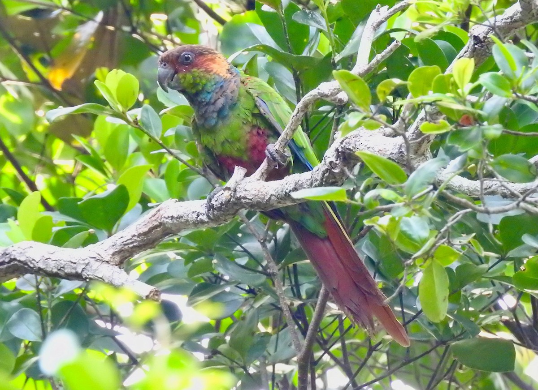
The true width of the green parrot is 3 inches.
The longest side of the green parrot is approximately 12 inches.
From where the picture was taken, the green parrot is about 26 inches away.
